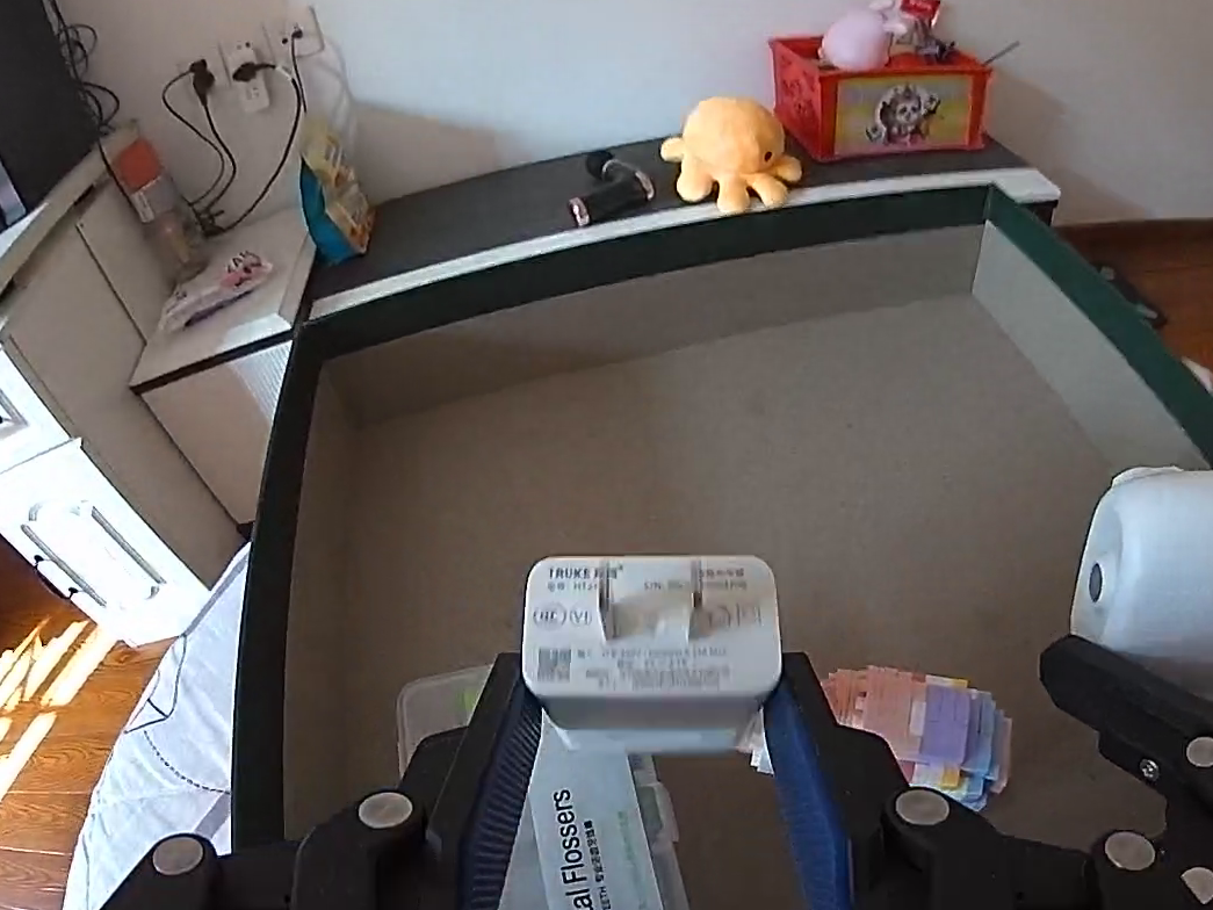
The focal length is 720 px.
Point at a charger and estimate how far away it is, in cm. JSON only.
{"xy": [651, 643], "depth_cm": 10.7}
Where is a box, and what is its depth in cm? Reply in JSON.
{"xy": [1011, 272], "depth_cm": 25.5}
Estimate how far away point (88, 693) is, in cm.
101.1
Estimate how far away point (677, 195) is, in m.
0.981
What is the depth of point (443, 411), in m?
0.270
